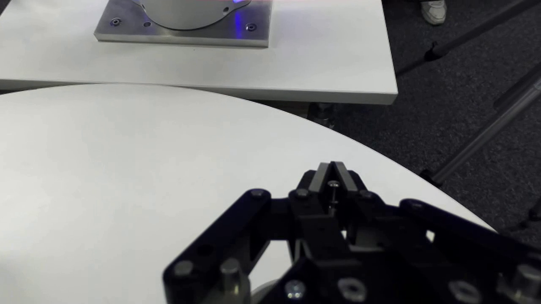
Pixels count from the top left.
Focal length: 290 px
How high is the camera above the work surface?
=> ~30.1cm
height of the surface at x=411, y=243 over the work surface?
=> ~20.6cm
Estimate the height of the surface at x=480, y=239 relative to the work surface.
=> ~19.6cm
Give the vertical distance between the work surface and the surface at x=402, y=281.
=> ~20.8cm
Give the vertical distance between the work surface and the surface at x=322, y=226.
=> ~20.2cm
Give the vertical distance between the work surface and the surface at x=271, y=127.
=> ~0.0cm
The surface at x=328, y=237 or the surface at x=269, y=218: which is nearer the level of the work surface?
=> The surface at x=269, y=218
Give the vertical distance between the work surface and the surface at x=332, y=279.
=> ~22.0cm
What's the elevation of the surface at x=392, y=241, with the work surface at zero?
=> ~20.5cm
